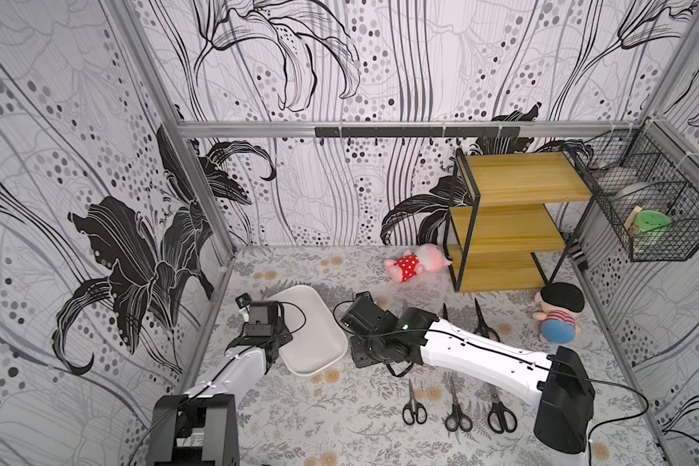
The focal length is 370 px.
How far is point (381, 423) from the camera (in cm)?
86.8
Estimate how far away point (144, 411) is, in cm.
85.6
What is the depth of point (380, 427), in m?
0.863
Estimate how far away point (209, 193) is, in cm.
108.3
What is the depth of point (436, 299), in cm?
110.4
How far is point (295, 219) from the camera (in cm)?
119.2
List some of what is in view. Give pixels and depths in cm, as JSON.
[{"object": "pink plush pig toy", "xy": [429, 257], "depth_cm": 111.8}]
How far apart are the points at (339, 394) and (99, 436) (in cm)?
49.2
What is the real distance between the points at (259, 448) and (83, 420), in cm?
33.9
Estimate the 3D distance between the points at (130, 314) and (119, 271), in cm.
10.0
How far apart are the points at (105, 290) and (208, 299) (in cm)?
41.2
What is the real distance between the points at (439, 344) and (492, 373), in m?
0.084
